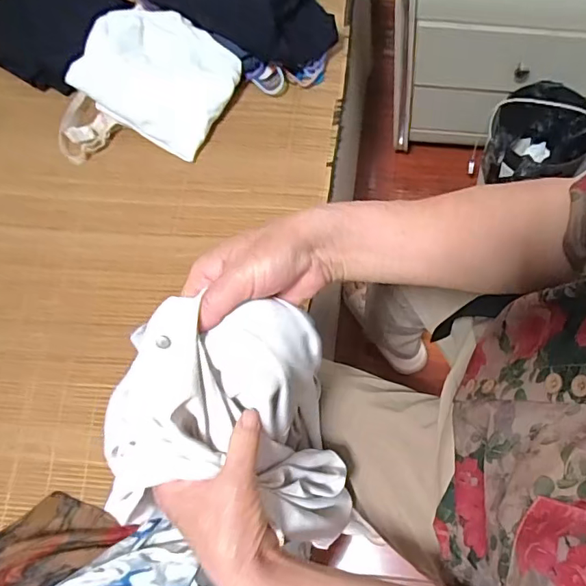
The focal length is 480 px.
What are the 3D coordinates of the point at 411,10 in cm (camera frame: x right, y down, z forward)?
(21.8, -47.8, 92.4)

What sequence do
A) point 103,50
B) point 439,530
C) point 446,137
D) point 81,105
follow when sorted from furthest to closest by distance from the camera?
point 446,137 > point 81,105 > point 103,50 > point 439,530

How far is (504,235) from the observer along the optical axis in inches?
13.74

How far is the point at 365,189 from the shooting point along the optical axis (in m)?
1.305

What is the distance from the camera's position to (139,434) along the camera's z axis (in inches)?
14.11

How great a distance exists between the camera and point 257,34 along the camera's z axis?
0.831m

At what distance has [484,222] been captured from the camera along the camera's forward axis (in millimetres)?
352

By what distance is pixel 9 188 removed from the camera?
876 mm

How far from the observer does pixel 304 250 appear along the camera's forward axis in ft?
1.171

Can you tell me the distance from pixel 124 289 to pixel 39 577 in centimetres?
38.4

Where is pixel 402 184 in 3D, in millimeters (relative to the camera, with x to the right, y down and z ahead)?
(276, -252, 1209)

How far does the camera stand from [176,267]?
30.20 inches

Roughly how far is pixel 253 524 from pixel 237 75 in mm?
707

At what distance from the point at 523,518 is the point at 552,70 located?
0.947 m

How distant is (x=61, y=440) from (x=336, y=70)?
69.7 centimetres

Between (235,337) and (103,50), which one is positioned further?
(103,50)

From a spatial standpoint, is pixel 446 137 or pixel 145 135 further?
pixel 446 137

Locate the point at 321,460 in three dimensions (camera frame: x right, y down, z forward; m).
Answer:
(0.028, 0.159, 0.439)

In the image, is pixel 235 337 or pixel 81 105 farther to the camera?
pixel 81 105

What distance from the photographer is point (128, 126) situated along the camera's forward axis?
85.7cm

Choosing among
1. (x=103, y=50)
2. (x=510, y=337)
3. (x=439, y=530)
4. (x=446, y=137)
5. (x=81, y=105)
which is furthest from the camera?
(x=446, y=137)

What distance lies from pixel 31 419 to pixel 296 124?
1.868ft

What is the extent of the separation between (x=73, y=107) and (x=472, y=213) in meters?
0.746
